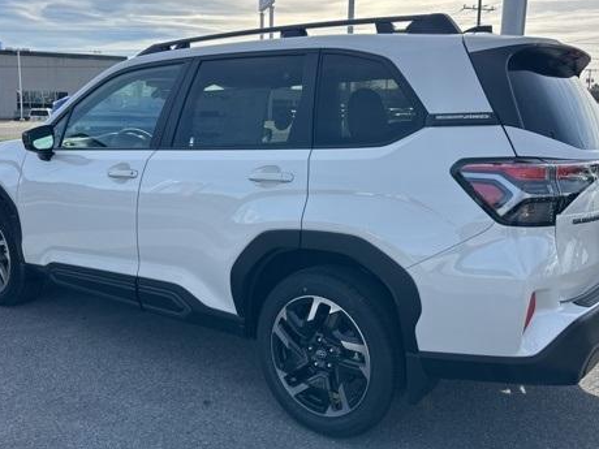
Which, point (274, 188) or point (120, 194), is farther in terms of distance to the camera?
point (120, 194)

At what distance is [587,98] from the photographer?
317 centimetres

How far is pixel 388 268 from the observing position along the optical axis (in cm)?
268

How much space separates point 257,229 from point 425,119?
974 mm

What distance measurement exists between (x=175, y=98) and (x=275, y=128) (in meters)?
0.77

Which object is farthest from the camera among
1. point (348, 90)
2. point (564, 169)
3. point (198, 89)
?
point (198, 89)

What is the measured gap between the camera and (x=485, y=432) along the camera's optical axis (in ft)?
10.2

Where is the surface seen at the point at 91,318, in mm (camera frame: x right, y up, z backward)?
(-1527, -687, -4626)

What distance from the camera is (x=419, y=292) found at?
2627 millimetres

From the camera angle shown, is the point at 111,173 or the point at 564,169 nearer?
the point at 564,169

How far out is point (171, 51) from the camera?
12.2 ft

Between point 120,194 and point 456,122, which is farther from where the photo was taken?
point 120,194

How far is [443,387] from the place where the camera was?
3587mm

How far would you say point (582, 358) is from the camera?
8.38 feet

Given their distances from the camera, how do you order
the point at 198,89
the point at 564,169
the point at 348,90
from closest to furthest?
the point at 564,169 < the point at 348,90 < the point at 198,89

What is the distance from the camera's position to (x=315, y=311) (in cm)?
298

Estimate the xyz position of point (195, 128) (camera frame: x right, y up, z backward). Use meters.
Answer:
(-0.58, 0.54, -3.45)

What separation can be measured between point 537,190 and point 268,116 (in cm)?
140

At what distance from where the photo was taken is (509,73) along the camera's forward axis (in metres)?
2.63

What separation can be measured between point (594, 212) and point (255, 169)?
1548 millimetres

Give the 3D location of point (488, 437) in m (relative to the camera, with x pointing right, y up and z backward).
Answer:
(0.93, -1.04, -3.07)

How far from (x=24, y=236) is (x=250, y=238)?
210 centimetres

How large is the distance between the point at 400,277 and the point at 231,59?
1.57 meters
